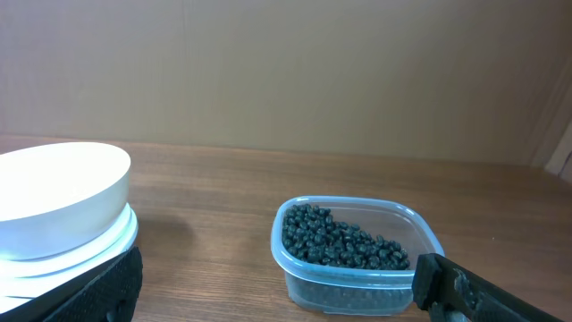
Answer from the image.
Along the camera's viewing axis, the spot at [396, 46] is 54 cm out.
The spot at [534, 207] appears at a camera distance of 48 cm.
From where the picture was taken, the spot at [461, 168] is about 60 cm away.
